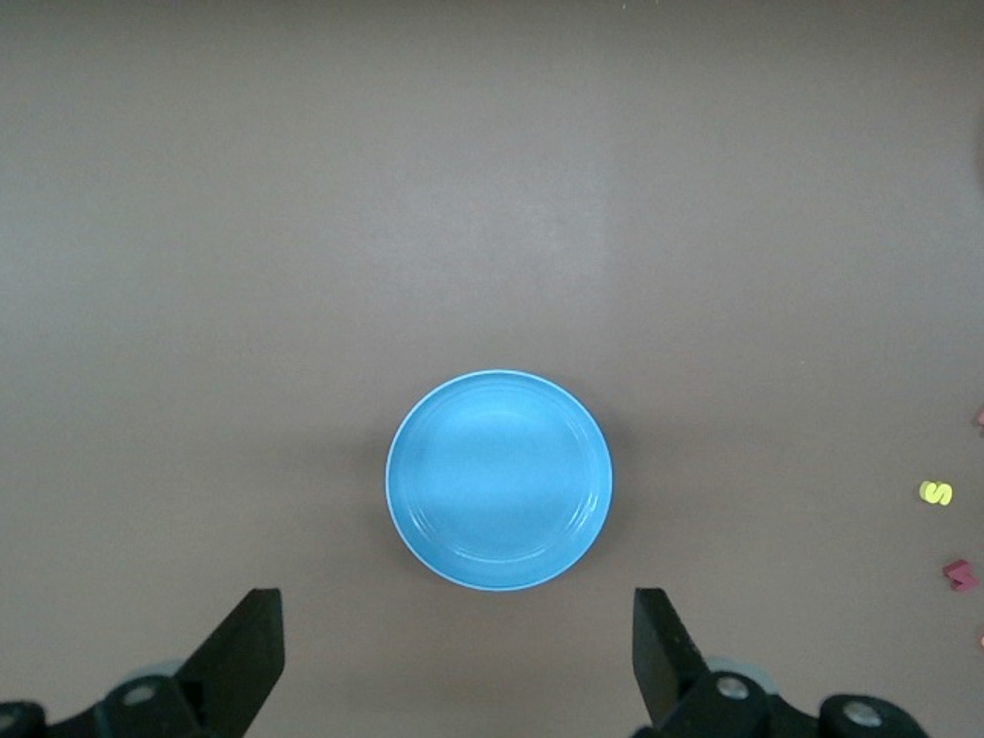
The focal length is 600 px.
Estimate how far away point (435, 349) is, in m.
0.532
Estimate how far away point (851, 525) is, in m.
0.549
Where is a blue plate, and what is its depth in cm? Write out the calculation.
Pixel: (500, 462)
Endpoints: (386, 480), (611, 480)
Apparent size = 611 - 386 = 225 px
True size ≈ 19.5 cm
Depth = focal length × true size / apparent size = 600 × 19.5 / 225 = 52.0 cm
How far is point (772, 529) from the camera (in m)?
0.549
